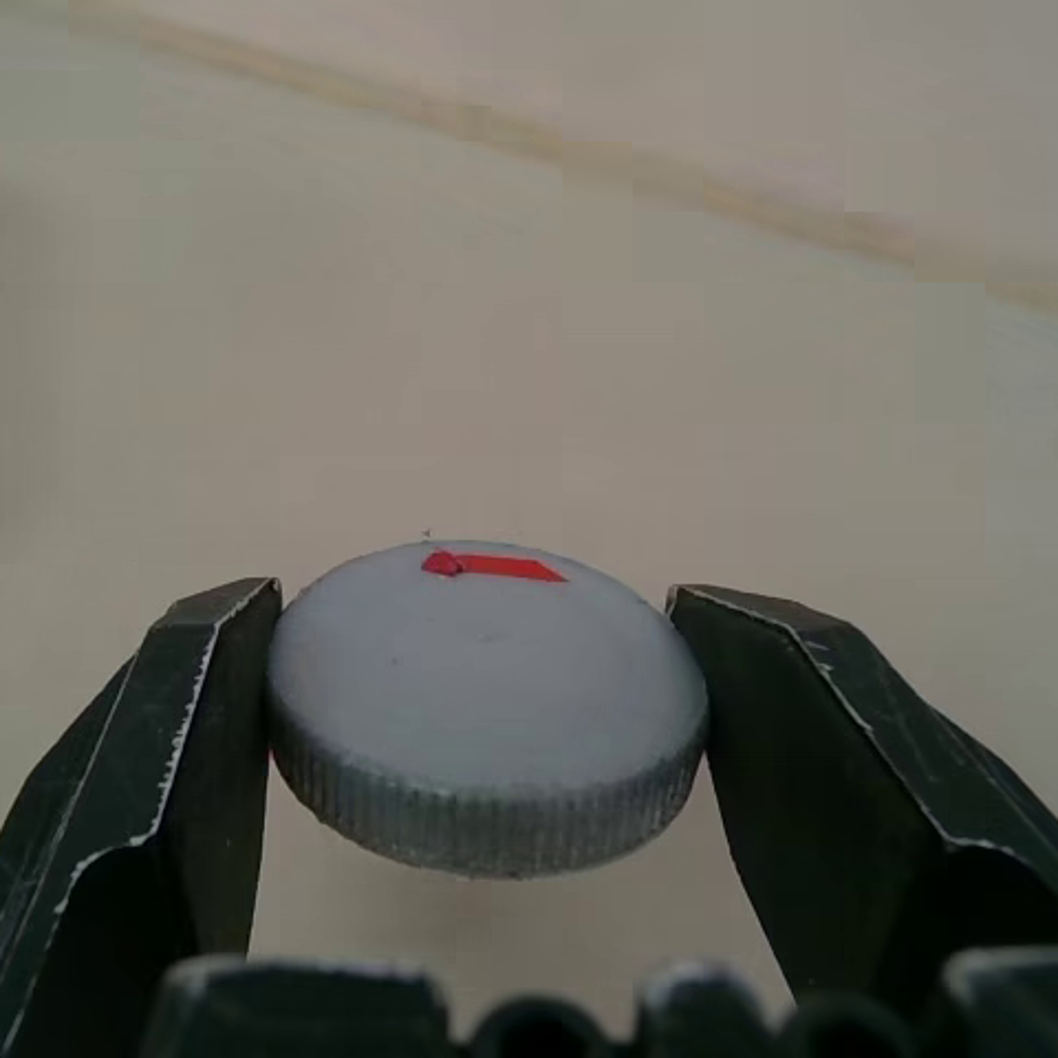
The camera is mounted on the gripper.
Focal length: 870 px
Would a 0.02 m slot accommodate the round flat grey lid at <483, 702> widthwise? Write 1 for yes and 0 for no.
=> 0
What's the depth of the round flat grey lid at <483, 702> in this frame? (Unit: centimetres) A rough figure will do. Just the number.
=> 8
